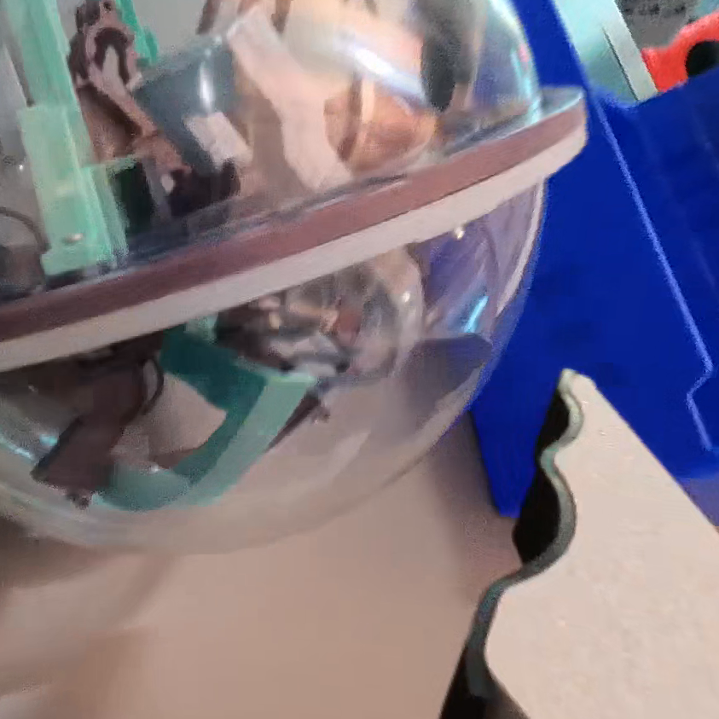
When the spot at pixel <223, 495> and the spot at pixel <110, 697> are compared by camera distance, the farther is the spot at pixel <110, 697>.
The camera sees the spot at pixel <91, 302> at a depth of 0.08 m.
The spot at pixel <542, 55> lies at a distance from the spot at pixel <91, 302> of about 0.31 m.
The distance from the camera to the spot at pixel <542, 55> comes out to 0.34 m.
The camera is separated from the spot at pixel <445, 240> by 0.12 m.
